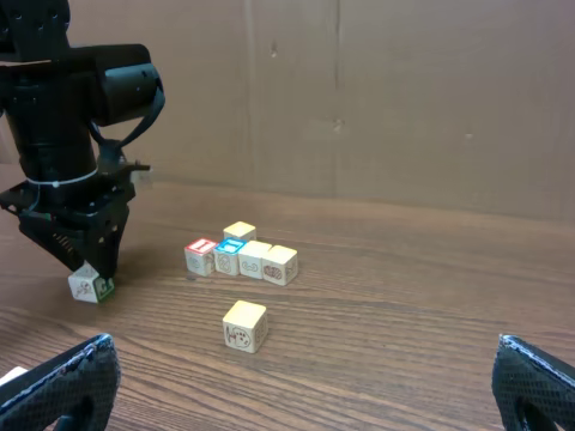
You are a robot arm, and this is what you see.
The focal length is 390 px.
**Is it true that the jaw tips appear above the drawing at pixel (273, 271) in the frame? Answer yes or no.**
no

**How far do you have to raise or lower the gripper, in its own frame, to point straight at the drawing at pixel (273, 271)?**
16.5 cm down

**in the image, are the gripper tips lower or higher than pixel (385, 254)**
lower

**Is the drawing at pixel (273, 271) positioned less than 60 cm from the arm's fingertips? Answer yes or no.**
yes

